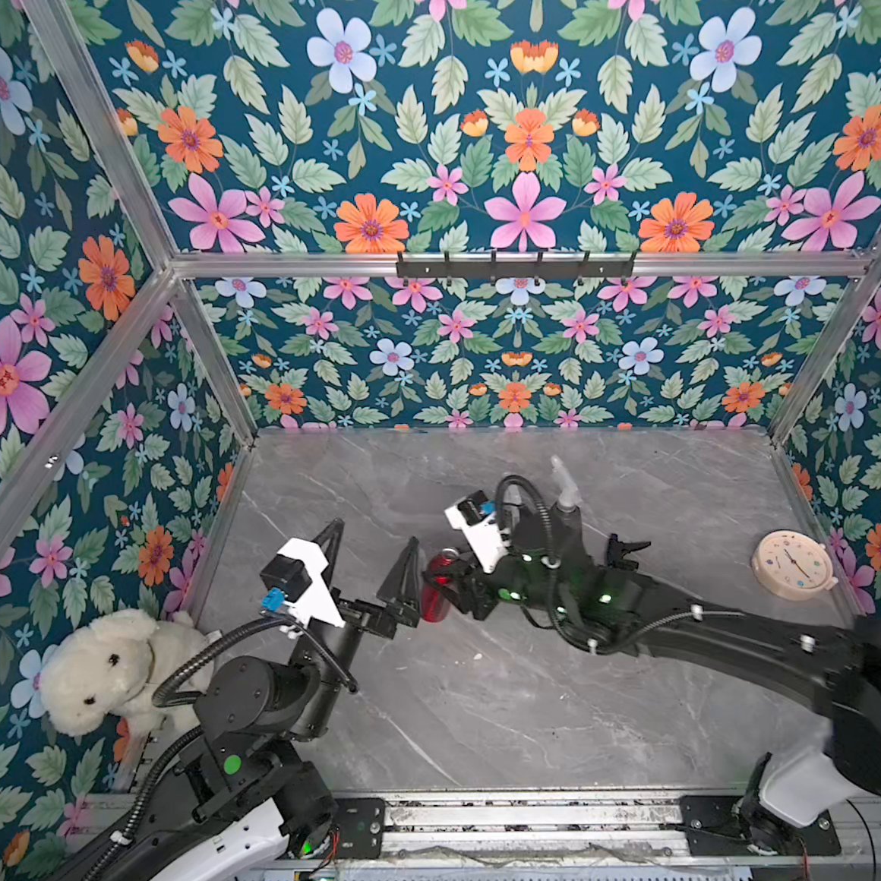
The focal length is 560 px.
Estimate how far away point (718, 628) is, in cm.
51.2
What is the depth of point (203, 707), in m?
0.446
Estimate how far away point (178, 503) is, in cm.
102.5
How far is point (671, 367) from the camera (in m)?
1.139
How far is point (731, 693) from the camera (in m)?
0.872
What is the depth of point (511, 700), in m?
0.867
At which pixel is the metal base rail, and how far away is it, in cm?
(393, 852), 74.5 cm
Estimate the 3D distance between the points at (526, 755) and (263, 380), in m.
0.881
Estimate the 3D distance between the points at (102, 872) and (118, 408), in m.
0.660
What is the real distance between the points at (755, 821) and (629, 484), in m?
0.630
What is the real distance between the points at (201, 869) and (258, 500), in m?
0.673
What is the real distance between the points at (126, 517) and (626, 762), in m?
0.856
